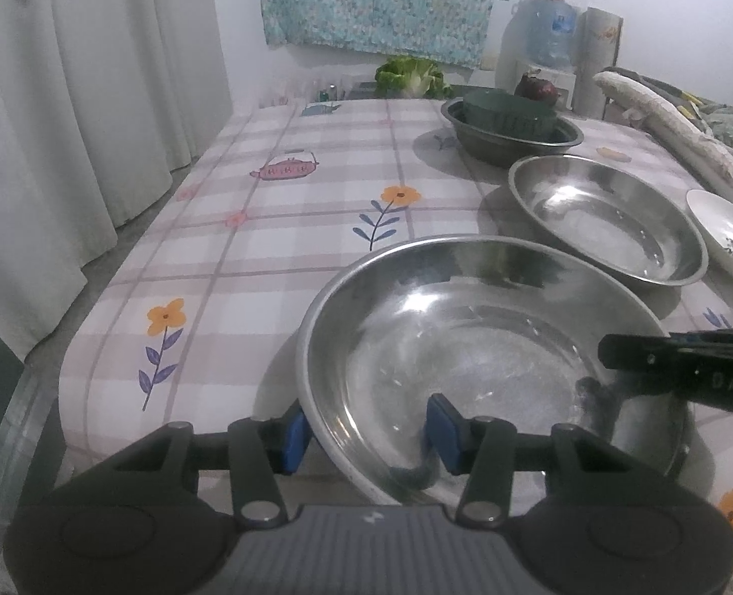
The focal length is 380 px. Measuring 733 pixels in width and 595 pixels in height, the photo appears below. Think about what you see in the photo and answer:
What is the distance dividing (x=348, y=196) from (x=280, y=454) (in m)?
0.27

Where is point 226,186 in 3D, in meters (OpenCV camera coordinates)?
(-0.148, -0.119, 0.367)

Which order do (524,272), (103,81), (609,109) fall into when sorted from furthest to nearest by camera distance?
(103,81)
(609,109)
(524,272)

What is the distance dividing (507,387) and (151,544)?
170mm

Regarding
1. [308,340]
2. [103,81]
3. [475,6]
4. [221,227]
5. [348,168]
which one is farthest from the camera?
[475,6]

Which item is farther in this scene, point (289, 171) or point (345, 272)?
point (289, 171)

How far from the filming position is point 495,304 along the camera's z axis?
0.21m

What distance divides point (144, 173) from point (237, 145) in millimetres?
1159

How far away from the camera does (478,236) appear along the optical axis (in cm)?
21.3

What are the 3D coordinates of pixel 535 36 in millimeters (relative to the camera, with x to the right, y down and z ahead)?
(891, -1408, 1493)

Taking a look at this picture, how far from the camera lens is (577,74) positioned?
158.8 cm

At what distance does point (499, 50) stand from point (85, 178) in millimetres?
2137

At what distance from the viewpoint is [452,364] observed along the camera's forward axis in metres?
0.19

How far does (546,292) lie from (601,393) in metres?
0.07

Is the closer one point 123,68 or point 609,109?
point 609,109

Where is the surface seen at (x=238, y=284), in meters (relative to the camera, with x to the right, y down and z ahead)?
(-0.090, -0.010, 0.254)

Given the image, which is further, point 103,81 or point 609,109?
point 103,81

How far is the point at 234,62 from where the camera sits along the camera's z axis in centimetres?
145.3

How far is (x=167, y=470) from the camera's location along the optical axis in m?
0.07

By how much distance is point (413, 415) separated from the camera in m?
0.17

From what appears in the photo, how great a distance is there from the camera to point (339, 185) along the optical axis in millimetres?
350

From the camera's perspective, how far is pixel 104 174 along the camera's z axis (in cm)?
106.6

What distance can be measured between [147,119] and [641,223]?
167.2cm
